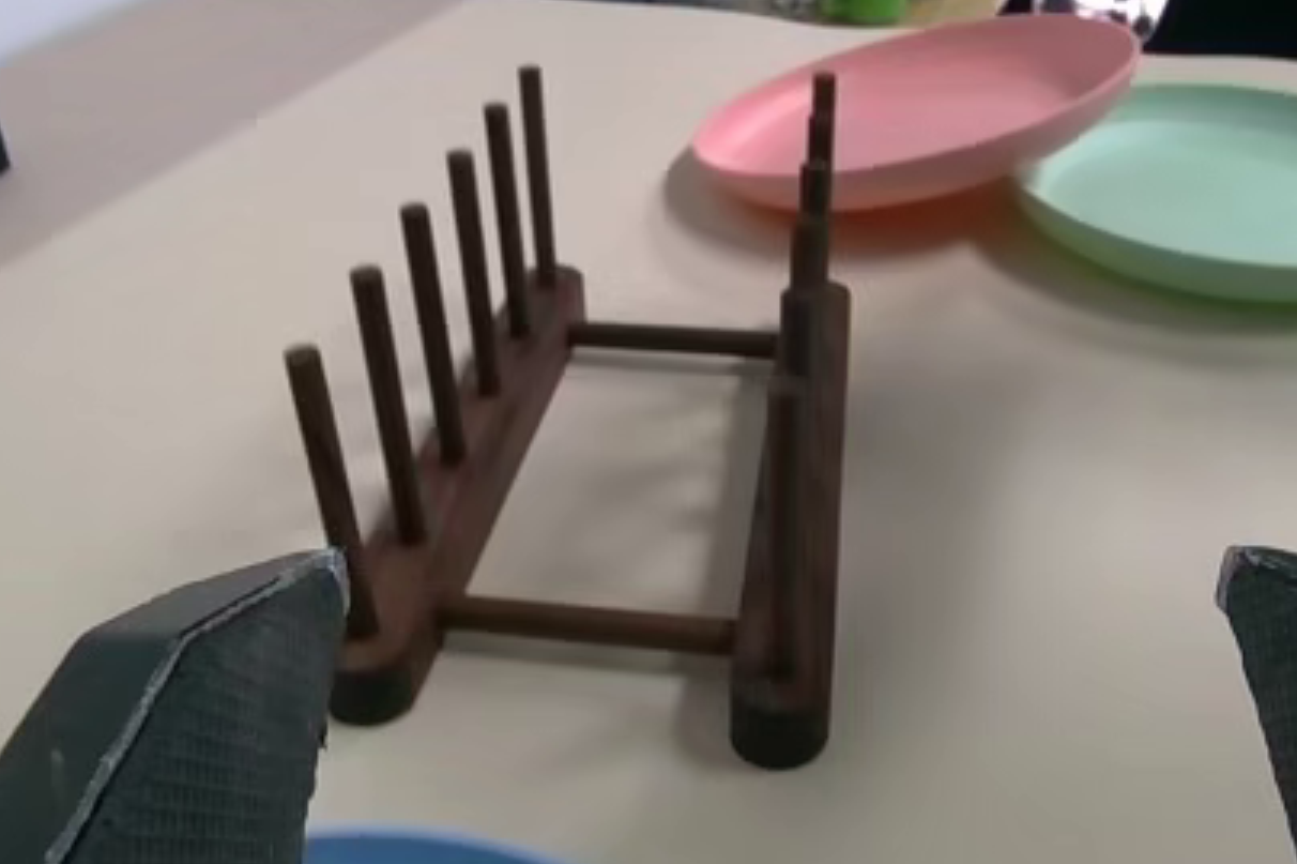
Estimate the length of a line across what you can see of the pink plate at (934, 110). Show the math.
True span ≈ 18.8 cm
Edge pixels: (708, 167), (1135, 61)
Span in pixels = √((1135 − 708)² + (167 − 61)²) = 440 px
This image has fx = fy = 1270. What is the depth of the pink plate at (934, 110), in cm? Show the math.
Distance = focal length × true span / span in pixels = 1270 × 18.8 / 440 = 54.3 cm
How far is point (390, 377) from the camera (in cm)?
32.6
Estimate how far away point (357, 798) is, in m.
0.279
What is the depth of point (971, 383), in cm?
41.4
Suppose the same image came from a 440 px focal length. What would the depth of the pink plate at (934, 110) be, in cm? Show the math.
Distance = focal length × true span / span in pixels = 440 × 18.8 / 440 = 18.8 cm
